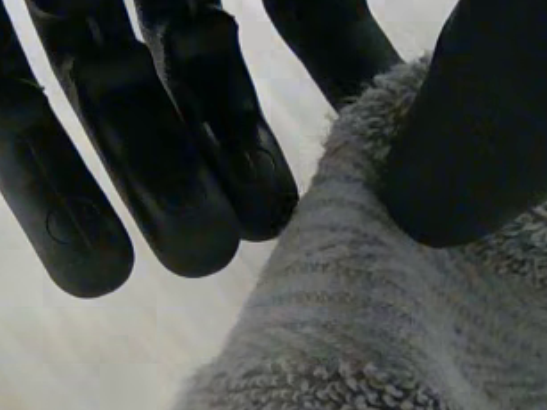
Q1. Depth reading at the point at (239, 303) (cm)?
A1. 62.3 centimeters

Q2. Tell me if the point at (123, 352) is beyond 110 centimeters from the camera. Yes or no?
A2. No

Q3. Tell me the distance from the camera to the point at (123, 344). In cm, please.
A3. 59.3 centimeters

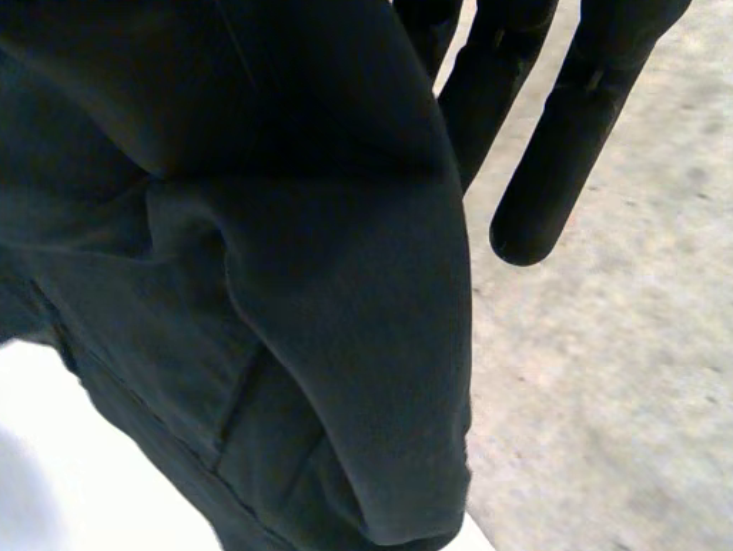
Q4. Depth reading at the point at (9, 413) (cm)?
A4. 31.5 centimeters

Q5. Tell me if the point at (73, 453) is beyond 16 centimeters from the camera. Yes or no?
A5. Yes

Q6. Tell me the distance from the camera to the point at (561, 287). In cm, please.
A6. 59.1 centimeters

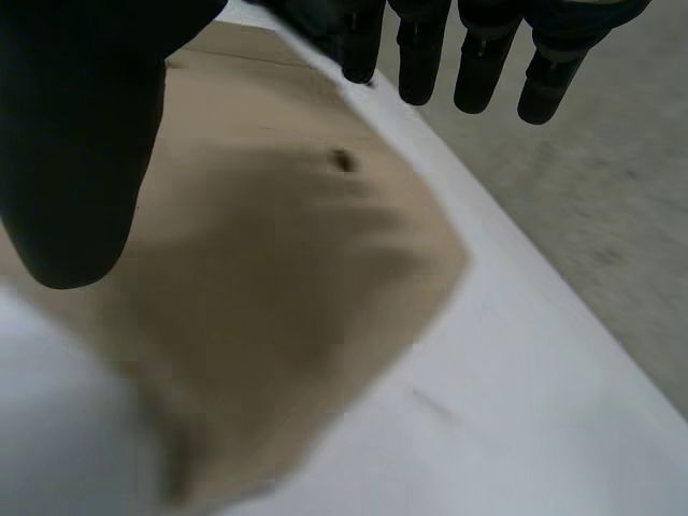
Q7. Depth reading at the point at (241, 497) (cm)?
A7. 15.5 centimeters

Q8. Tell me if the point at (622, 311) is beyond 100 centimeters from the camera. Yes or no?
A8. No

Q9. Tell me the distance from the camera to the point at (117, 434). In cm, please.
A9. 15.4 centimeters

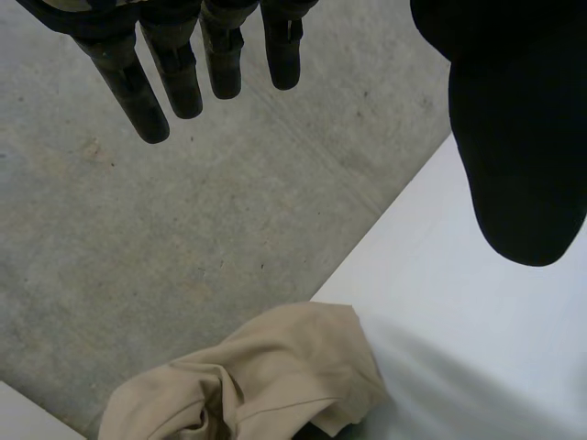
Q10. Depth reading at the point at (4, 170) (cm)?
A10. 50.3 centimeters

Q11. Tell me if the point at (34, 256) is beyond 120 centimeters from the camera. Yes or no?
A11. No

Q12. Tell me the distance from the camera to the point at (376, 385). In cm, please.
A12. 26.6 centimeters

